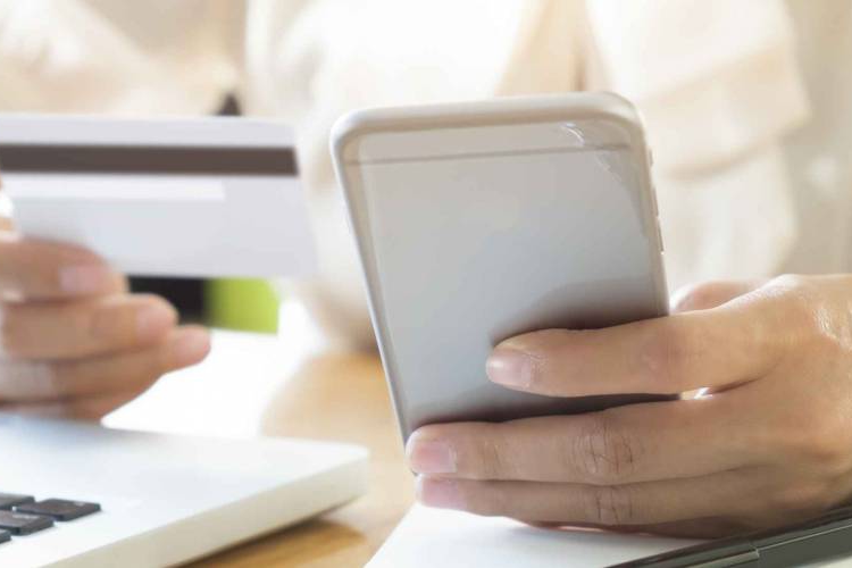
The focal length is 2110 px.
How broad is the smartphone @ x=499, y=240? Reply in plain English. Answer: A grasp on the smartphone @ x=499, y=240 requires a jaw opening of about 74 millimeters.
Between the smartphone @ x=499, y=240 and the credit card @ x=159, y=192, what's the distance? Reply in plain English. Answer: The segment joining the smartphone @ x=499, y=240 and the credit card @ x=159, y=192 has a length of 184 millimeters.
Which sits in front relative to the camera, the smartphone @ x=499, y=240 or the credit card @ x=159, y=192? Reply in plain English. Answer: In the comparison between the smartphone @ x=499, y=240 and the credit card @ x=159, y=192, the closer to the camera is the smartphone.
